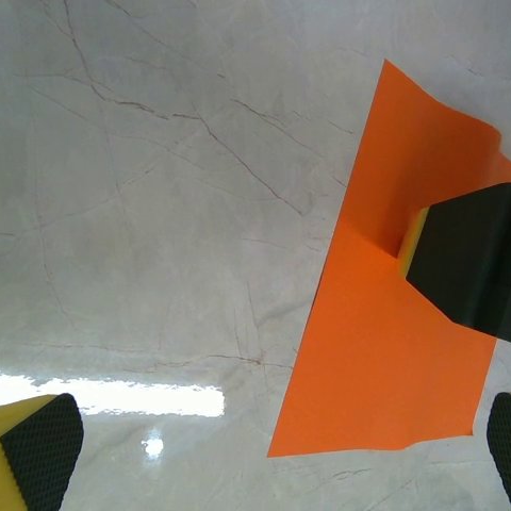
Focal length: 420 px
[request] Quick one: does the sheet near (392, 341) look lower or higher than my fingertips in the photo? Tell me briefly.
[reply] In the photo, the sheet near (392, 341) appears higher than the fingertips.
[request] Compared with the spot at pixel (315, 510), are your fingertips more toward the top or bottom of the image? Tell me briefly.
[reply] The fingertips are nearer the top of the image than the spot at pixel (315, 510).
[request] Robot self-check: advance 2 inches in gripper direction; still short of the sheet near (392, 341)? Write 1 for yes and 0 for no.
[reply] 1
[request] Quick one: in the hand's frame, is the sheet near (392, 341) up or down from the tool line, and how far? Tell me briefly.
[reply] Go 2.9 inches down.
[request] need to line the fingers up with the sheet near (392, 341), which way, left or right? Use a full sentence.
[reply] To bring the tool in line with the sheet near (392, 341), nudge it right.
